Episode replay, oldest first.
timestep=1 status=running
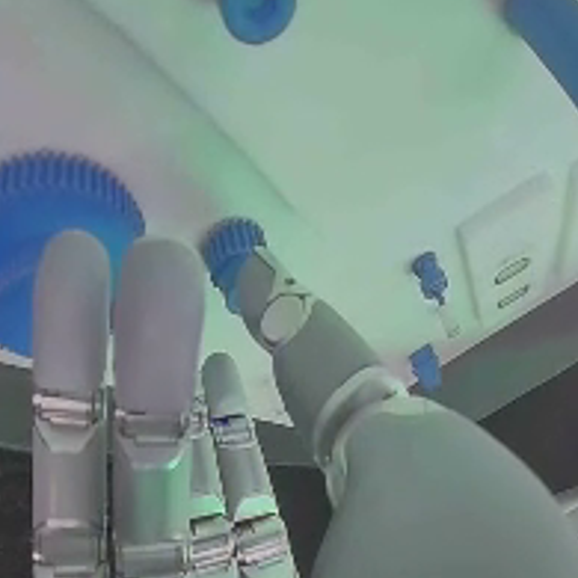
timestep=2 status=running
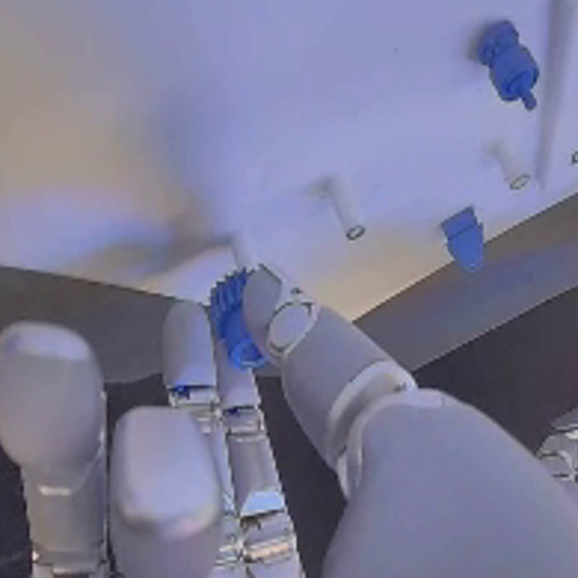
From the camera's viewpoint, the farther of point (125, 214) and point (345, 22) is point (125, 214).
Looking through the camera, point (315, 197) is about 6.1 inches away.
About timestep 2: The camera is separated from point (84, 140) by 3.6 inches.
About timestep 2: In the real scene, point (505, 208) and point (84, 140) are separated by 8.5 inches, point to point.
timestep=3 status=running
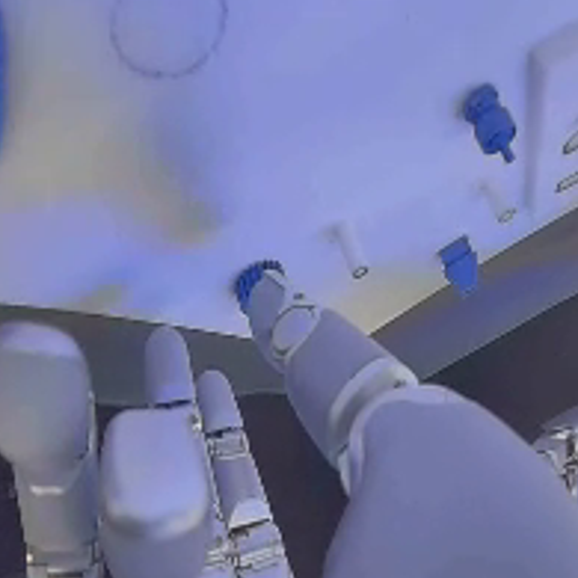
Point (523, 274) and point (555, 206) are 5.6 inches apart.
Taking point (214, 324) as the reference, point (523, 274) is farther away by 6.0 inches.
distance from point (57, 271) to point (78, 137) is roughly 1.7 inches
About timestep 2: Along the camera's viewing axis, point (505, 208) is 8.7 inches out.
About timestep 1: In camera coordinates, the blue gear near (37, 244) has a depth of 3.8 inches.
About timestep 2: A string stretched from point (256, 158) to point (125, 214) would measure 1.6 inches.
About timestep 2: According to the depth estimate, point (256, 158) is 4.9 inches from the camera.
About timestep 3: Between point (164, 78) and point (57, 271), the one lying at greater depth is point (57, 271).
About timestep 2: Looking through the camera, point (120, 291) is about 5.9 inches away.
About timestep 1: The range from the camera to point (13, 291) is 4.0 inches.
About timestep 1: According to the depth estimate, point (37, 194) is 3.5 inches from the camera.
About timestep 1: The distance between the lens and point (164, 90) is 3.8 inches.
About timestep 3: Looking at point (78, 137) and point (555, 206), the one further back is point (555, 206).
